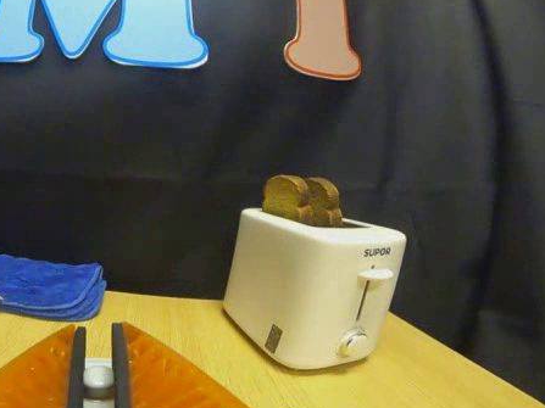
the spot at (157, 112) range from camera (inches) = 20
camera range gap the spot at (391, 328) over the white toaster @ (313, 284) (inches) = 6
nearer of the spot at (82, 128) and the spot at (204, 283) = spot at (82, 128)
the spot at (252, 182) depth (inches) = 22
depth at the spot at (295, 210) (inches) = 17
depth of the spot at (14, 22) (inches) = 16
